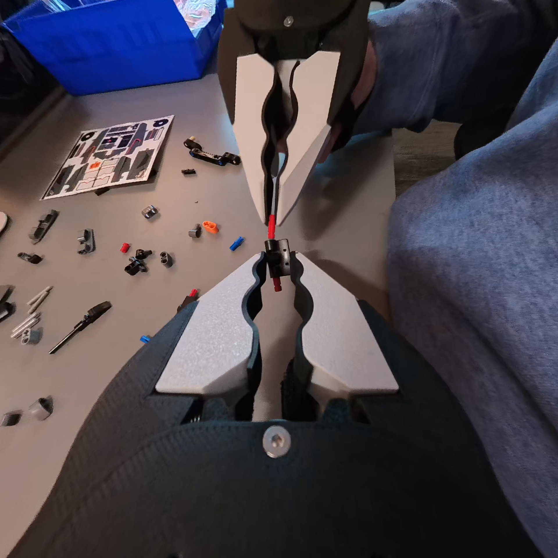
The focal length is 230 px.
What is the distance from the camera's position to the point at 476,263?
0.346 feet

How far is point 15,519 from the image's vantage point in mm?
152

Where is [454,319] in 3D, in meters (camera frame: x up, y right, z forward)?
(-0.020, 0.088, 0.117)

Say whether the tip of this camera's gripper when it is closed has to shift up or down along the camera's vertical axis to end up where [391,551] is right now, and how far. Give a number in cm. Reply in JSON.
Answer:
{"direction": "down", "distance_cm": 5.8}

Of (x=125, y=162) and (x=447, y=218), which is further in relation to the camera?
(x=125, y=162)

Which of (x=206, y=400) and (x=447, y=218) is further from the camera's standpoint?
(x=447, y=218)

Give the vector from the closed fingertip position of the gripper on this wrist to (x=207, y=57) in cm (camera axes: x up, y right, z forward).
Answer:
(36.3, -12.2, 25.0)

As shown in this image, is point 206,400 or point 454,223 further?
point 454,223

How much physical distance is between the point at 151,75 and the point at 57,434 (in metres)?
0.515

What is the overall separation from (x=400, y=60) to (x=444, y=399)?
26.4cm

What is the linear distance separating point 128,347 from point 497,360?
0.239 meters

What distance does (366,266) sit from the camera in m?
0.196

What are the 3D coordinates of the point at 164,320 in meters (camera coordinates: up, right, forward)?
(-0.035, -0.099, 0.202)

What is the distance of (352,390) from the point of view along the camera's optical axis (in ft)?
0.205

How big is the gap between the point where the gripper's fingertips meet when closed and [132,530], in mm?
129

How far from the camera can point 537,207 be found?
9.7 centimetres

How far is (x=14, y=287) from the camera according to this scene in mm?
245

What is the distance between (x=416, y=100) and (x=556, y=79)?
0.105 metres

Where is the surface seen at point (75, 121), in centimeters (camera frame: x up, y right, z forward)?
(26.6, -34.4, 39.6)

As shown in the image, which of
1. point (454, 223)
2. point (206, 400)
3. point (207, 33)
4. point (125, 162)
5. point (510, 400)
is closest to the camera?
point (206, 400)

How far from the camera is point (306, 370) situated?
0.231 feet

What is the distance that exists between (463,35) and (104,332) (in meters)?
0.397

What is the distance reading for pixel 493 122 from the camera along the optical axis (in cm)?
24.0

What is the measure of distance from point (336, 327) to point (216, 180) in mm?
252

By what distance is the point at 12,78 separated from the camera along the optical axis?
40.9 centimetres

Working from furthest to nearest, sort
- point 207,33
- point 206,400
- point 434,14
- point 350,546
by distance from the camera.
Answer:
1. point 207,33
2. point 434,14
3. point 206,400
4. point 350,546

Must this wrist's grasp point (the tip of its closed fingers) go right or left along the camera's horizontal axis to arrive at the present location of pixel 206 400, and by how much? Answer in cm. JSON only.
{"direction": "left", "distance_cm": 1.9}
